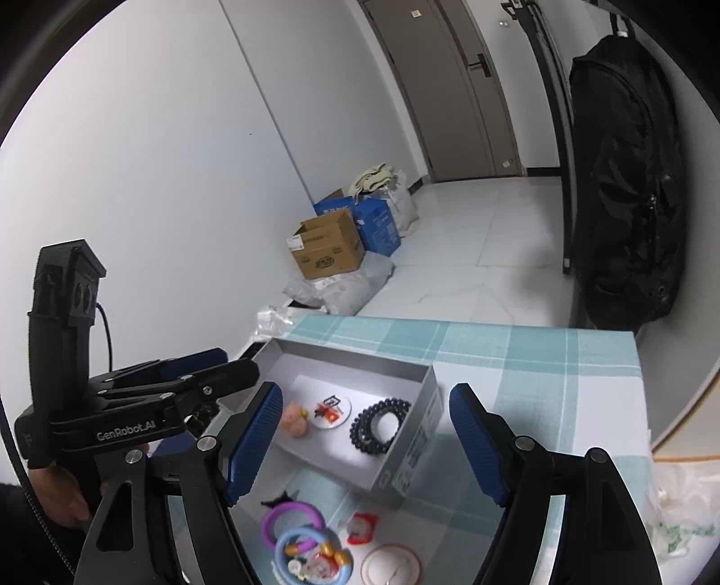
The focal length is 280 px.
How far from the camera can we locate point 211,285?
3.041ft

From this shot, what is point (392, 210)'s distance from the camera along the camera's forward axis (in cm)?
139.0

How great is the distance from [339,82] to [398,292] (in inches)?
57.02

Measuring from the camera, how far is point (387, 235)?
1363mm

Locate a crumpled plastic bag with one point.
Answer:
[680, 521]

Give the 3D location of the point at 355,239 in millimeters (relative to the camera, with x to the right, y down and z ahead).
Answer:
(-48, -313, 1156)

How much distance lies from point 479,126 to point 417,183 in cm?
77.5

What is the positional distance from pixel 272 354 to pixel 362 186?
4.065 ft

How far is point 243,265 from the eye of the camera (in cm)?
103.1

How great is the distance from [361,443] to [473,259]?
109.6cm

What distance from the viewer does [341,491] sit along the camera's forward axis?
0.619ft

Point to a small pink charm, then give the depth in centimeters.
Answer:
(294, 418), 24.6 centimeters

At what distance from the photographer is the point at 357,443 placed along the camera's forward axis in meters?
0.215

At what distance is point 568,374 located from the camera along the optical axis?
190 mm

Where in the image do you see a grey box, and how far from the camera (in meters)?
[418, 432], 0.175 meters

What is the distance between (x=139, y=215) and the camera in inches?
25.66

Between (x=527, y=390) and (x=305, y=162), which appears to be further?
(x=305, y=162)

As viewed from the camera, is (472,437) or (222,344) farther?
(222,344)

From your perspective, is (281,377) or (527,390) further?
(281,377)

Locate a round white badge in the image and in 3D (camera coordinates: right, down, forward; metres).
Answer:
(332, 409), at (-0.033, 0.093, 0.254)

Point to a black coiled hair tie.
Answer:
(380,425)

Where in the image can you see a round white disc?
[391, 564]

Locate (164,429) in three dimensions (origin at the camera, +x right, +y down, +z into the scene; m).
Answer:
(-0.092, 0.053, 0.092)
